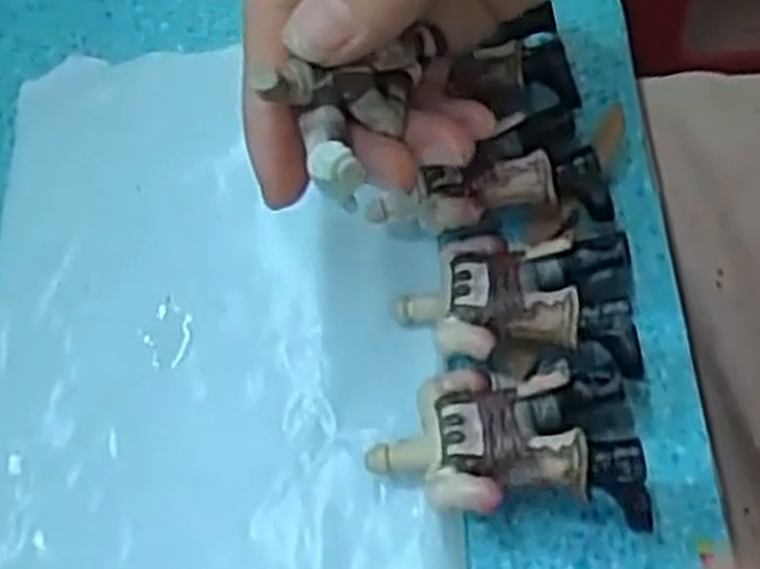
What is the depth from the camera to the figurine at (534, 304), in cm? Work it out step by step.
Opposite edges: (395, 315), (632, 307)
Actual size parallel to the image plane ~ 5.8 cm
Size in the image = sqrt((632 - 395)**2 + (315 - 307)**2) = 237 px
Focal length ~ 1010 px
Distance = focal length * actual size / size in the image = 1010 * 5.8 / 237 = 24.7 cm
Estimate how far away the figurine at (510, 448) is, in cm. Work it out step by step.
Opposite edges: (365, 458), (649, 491)
Actual size parallel to the image plane ~ 6.5 cm
Size in the image = sqrt((649 - 365)**2 + (491 - 458)**2) = 286 px
Distance = focal length * actual size / size in the image = 1010 * 6.5 / 286 = 23.0 cm
